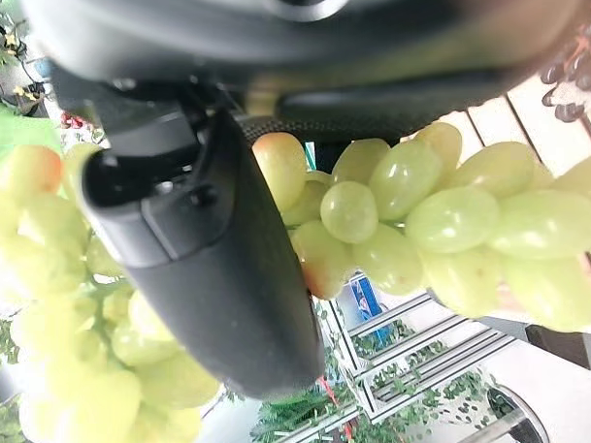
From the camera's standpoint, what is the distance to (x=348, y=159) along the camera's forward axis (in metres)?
0.110

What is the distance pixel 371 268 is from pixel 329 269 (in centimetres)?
1.6

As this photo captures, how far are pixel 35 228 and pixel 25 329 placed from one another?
3.3 centimetres

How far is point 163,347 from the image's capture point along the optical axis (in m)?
0.094

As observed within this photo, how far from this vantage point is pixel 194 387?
0.100 metres

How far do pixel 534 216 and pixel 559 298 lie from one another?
0.028 meters

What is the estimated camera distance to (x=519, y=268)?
10.1 cm

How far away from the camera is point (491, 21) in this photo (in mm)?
47

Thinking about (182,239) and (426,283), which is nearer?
(182,239)

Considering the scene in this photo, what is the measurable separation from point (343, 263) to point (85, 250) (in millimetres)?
86

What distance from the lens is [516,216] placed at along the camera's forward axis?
0.321ft

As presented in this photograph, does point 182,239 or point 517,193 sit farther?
point 517,193

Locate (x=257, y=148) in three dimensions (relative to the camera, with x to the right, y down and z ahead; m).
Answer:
(-0.013, -0.024, 0.096)

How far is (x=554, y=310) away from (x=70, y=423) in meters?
0.158

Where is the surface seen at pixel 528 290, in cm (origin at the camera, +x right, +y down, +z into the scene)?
(7.9, 2.4, 10.0)

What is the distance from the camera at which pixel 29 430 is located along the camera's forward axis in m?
0.088

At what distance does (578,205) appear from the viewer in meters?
0.092

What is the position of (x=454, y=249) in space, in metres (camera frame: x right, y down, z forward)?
(0.055, 0.010, 0.102)

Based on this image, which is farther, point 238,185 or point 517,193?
point 517,193

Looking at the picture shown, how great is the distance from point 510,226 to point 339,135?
0.212 ft

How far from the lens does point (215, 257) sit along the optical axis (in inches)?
2.48
